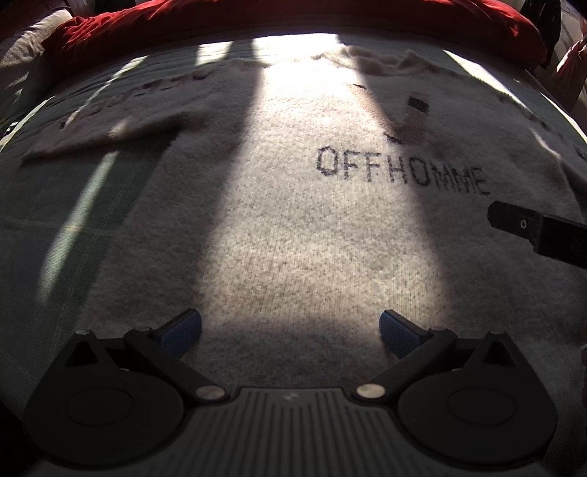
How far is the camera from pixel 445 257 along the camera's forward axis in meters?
0.162

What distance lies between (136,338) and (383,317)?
118 mm

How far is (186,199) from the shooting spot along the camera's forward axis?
0.196m

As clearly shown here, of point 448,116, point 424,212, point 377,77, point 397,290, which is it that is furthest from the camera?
point 377,77

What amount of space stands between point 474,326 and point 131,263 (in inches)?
8.91

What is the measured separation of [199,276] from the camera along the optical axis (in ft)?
0.528

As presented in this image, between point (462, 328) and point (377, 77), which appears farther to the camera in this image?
point (377, 77)

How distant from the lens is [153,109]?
283 millimetres

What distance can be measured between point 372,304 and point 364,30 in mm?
672

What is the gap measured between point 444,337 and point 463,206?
14.0 centimetres

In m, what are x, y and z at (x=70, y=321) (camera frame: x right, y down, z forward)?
(-0.165, 0.055, 0.151)

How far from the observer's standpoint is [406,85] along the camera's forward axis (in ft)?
0.945

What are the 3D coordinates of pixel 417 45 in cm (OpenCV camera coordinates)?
(28.4, -45.3, 43.9)

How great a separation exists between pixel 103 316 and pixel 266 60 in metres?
0.407

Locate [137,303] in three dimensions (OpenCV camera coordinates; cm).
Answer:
(-9.6, 3.5, 15.0)

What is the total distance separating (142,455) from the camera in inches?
1.37

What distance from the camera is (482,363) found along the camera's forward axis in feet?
0.201

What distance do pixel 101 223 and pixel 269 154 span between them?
0.163 metres

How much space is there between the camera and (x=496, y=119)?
0.249 meters

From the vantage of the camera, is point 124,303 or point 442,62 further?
point 442,62

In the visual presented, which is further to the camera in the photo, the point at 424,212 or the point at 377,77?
the point at 377,77

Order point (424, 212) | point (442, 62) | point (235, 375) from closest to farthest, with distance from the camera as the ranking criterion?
point (235, 375), point (424, 212), point (442, 62)

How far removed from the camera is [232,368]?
0.436ft
